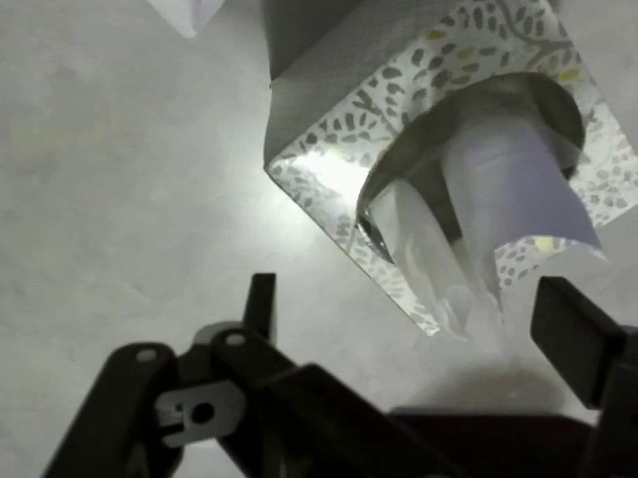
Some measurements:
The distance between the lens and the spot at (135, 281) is 38.0 centimetres.
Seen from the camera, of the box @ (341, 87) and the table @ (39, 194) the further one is the table.
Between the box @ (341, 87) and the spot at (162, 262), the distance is 23.0 centimetres.
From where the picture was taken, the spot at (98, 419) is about 8.9 centimetres away.
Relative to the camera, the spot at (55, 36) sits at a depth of 29.3 centimetres.
